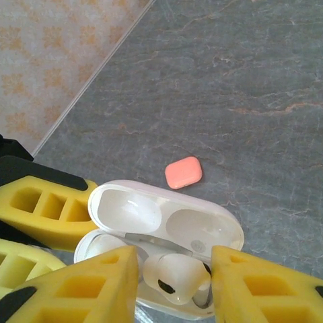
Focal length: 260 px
The real-world width of the small pink case at <183, 172> is close to 6.1 cm.
In the real scene, the grey table at <278, 81> and the small pink case at <183, 172> are separated by 22.9 cm, point to point.
